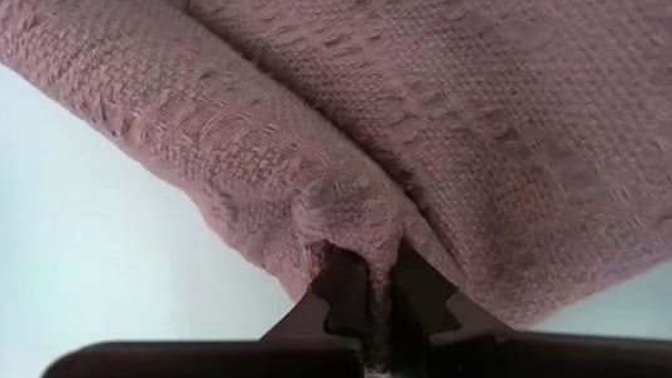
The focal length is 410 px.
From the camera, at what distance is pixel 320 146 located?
108 millimetres

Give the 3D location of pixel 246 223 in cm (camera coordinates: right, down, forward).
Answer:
(-2.6, 1.0, 11.7)

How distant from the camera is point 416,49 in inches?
4.67

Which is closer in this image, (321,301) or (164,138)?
(321,301)

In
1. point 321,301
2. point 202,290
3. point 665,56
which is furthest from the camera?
point 202,290

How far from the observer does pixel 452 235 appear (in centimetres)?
12.2

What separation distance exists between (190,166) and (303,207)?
3.5 cm

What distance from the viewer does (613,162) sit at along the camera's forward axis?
0.361 ft

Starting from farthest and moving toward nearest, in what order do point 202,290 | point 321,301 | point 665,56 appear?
1. point 202,290
2. point 665,56
3. point 321,301

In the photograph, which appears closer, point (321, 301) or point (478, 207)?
point (321, 301)

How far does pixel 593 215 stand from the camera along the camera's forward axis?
4.51 inches

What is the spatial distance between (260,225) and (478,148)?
6.7 cm

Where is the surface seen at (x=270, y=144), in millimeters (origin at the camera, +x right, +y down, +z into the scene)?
(-17, -12, 107)

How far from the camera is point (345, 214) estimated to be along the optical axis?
10.1 centimetres

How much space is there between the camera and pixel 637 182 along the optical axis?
0.359ft

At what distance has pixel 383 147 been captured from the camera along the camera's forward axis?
4.79 inches

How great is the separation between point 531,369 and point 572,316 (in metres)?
0.109

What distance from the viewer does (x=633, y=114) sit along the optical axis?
4.20 inches

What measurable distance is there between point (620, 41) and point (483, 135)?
0.131 feet

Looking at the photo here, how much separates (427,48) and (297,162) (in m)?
0.051

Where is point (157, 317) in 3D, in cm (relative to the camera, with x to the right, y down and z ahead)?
(-7.7, 5.6, 17.4)

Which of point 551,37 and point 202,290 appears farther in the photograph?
point 202,290

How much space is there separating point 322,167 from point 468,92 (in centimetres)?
4.8
